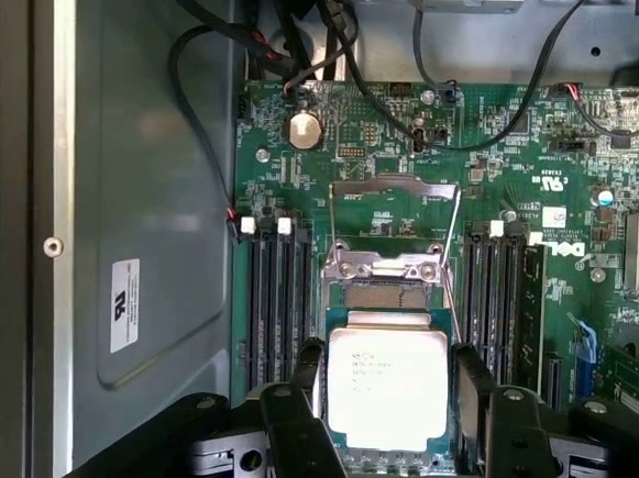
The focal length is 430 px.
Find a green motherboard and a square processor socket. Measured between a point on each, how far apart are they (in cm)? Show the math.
Green motherboard: pixel (565, 181), depth ≈ 24.6 cm
Square processor socket: pixel (387, 373), depth ≈ 13.7 cm
Difference across the image ≈ 13.2 cm
Depth difference = 24.6 − 13.7 = 10.9 cm
Total distance = √(difference across the image² + depth difference²) = √(13.2² + 10.9²) = 17.1 cm
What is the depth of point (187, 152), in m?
0.193
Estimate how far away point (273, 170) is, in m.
0.253
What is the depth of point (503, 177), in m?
0.247
